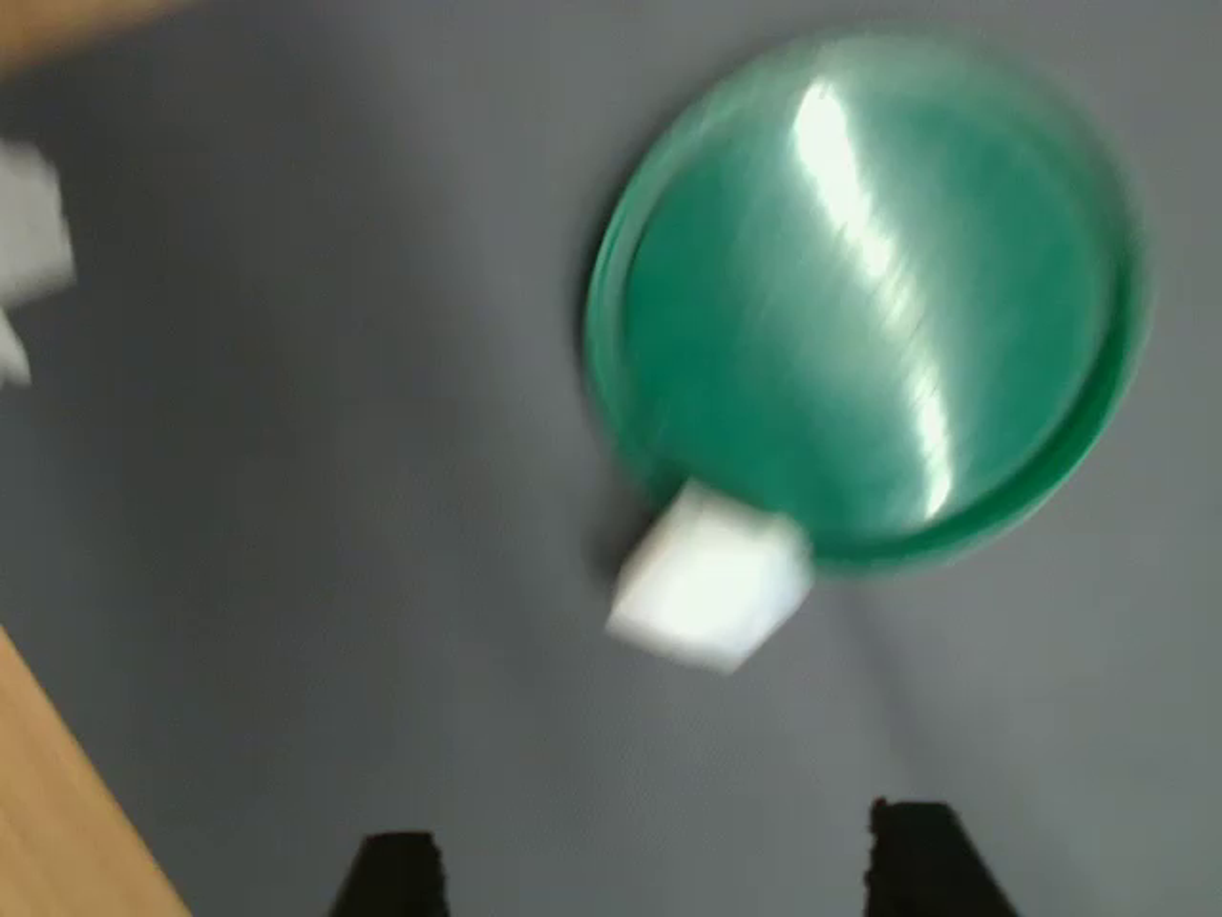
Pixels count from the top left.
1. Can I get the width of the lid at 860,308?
Around 3.5 in, I'd say.
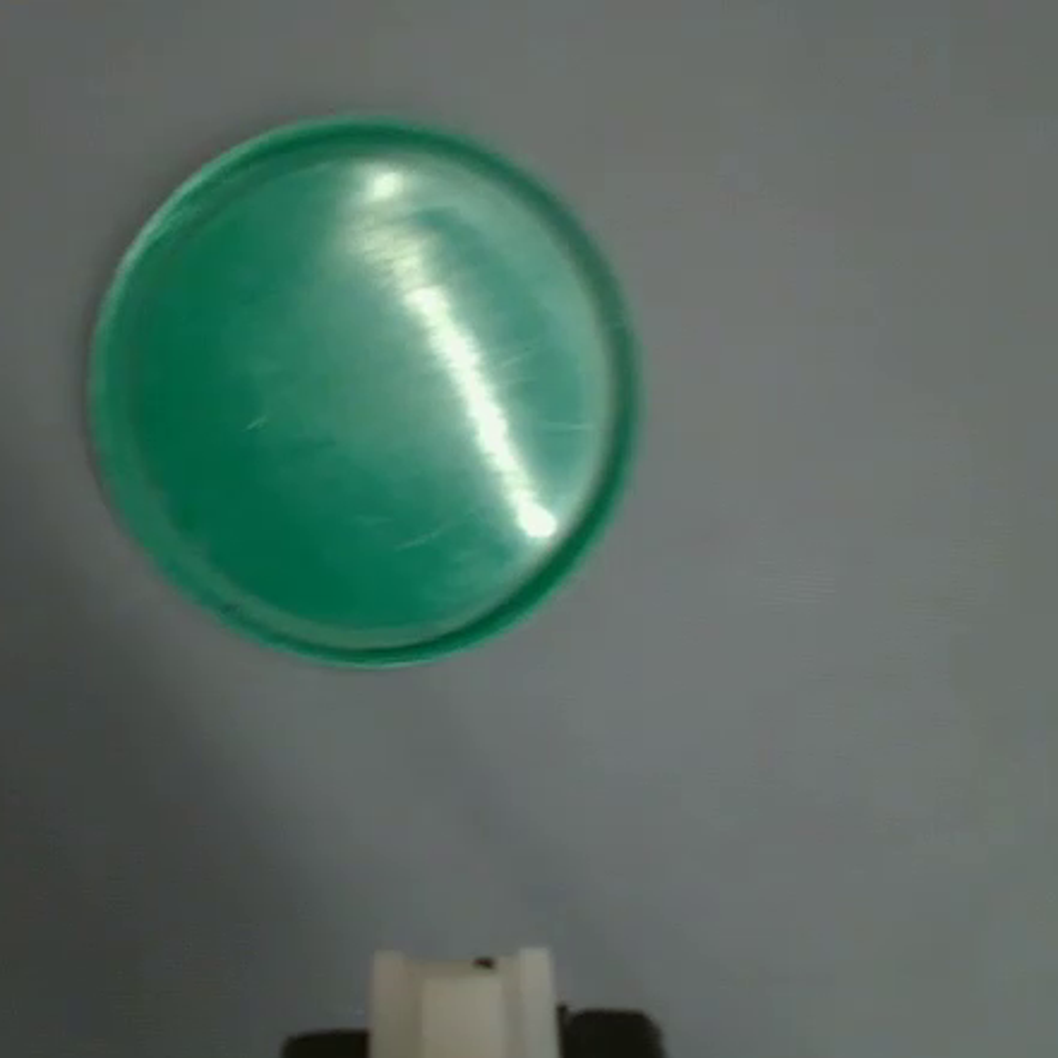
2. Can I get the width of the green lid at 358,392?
Around 3.5 in, I'd say.
